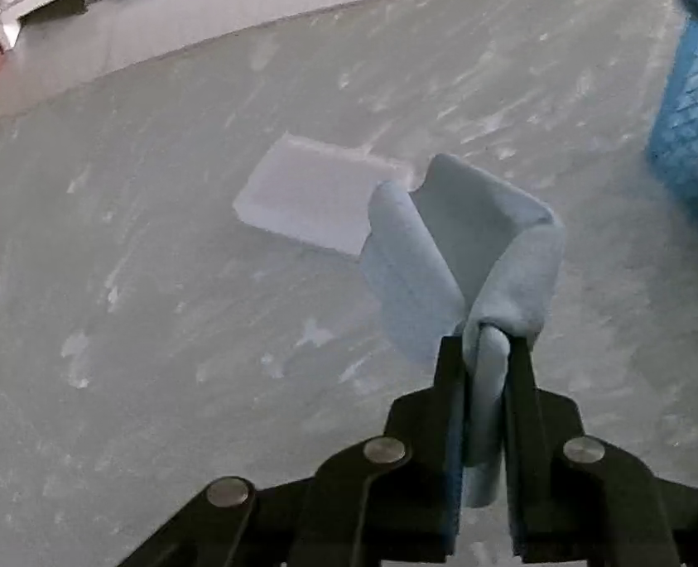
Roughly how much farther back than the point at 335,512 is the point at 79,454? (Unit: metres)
0.173 meters
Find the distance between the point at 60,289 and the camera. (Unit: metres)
0.288 meters
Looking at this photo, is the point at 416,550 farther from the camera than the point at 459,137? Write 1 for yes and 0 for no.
0
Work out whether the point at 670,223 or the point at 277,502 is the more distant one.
the point at 670,223
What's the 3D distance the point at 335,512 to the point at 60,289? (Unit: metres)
0.288 meters
